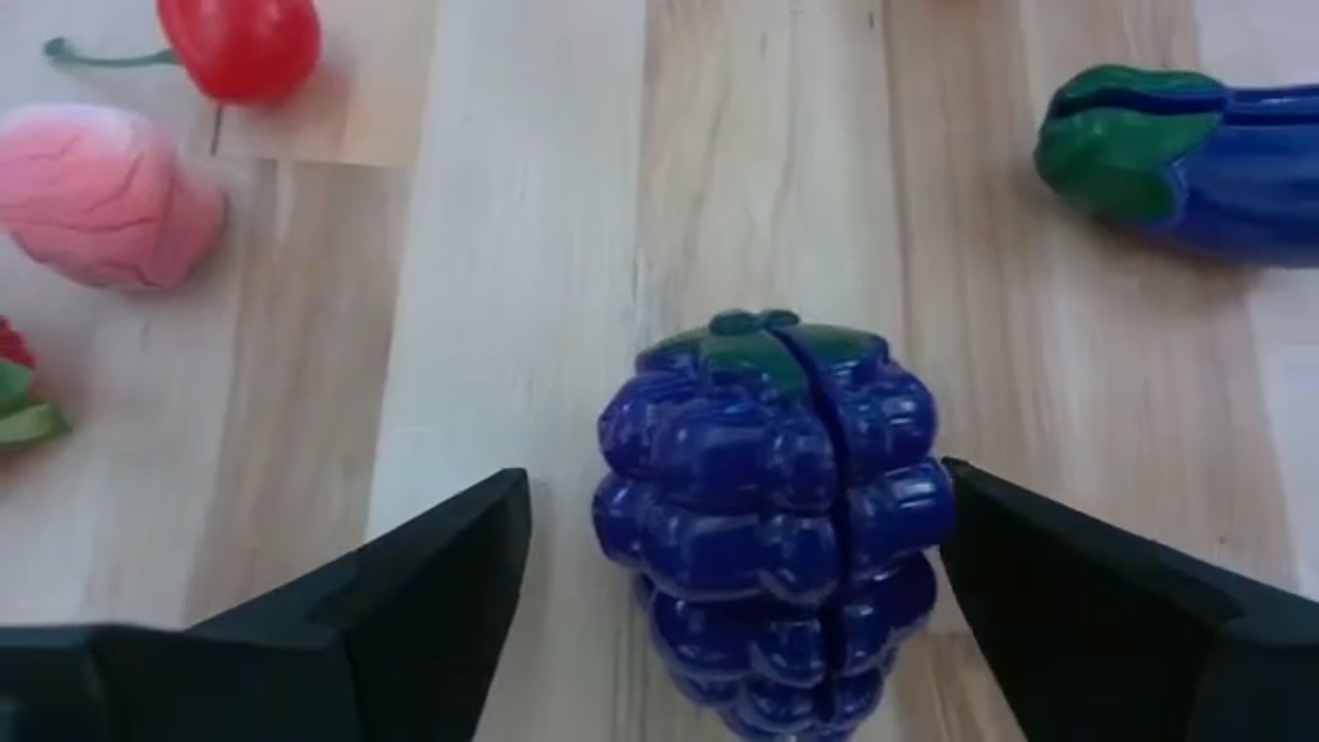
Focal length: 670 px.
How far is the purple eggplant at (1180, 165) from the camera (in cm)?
12.1
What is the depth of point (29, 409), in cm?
10.4
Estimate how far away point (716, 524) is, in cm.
7.8
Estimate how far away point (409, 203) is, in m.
0.129
